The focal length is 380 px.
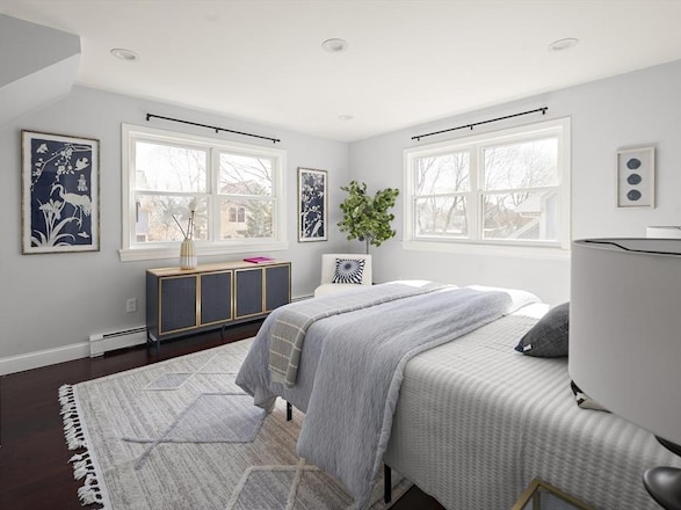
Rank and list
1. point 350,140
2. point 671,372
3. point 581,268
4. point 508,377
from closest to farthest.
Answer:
point 671,372, point 581,268, point 508,377, point 350,140

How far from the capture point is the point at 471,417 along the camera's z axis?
1.34m

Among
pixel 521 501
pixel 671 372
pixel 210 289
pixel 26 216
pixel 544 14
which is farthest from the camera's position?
pixel 210 289

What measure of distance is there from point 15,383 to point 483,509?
3.41 meters

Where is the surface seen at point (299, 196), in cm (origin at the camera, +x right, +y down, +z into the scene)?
(-56, -80, 520)

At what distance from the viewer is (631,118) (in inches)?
127

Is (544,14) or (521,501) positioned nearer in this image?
(521,501)

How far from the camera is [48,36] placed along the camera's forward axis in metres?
2.45

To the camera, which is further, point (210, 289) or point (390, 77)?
point (210, 289)

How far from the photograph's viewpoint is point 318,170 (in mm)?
5403

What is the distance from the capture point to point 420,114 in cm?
438

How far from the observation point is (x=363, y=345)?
5.69 ft

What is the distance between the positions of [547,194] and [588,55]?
4.46ft

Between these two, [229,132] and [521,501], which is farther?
[229,132]

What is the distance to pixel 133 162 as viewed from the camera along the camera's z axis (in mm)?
3850

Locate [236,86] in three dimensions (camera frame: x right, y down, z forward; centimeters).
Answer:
(-96, -155, 348)

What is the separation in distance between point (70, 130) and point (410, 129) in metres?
3.71

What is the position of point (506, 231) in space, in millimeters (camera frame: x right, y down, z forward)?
(1842, -265, 4247)

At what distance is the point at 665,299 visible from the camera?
50 centimetres

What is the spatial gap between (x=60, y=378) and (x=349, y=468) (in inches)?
106

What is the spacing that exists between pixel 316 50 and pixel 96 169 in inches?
91.2

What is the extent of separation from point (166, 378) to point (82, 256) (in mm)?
1471

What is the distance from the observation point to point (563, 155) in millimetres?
3664
